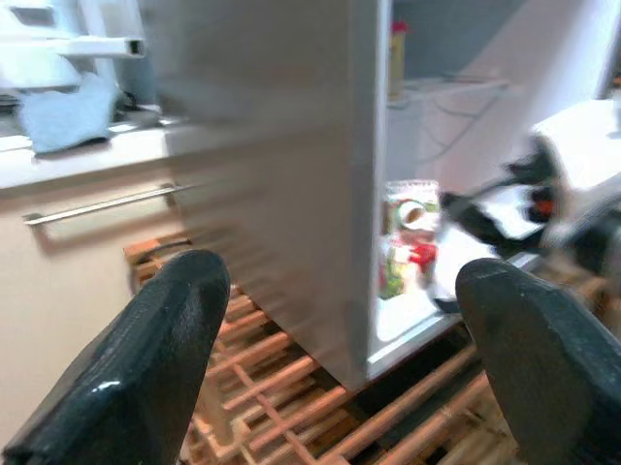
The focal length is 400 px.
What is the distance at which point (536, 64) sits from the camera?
48.3 centimetres

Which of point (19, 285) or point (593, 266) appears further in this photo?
point (19, 285)

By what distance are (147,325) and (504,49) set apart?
578mm

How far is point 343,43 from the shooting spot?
0.756ft

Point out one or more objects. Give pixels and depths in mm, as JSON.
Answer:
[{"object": "pouch", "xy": [402, 238], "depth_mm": 398}]

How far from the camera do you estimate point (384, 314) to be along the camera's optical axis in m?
0.397

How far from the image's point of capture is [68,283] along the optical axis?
1.925 feet

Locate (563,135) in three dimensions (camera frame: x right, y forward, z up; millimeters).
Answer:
(147, 230, 60)

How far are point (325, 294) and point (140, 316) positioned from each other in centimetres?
27.5

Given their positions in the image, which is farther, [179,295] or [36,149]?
[36,149]

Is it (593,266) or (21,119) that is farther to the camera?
(21,119)

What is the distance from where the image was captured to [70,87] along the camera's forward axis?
2.420 ft

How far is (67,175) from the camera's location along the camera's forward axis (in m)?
0.529

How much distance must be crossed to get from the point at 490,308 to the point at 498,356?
0.011 m

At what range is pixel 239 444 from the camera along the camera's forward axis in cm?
50.2

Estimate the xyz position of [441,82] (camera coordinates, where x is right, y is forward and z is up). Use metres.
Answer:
(0.179, 0.551, 0.217)

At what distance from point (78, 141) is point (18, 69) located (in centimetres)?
34.3

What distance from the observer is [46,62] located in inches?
28.11
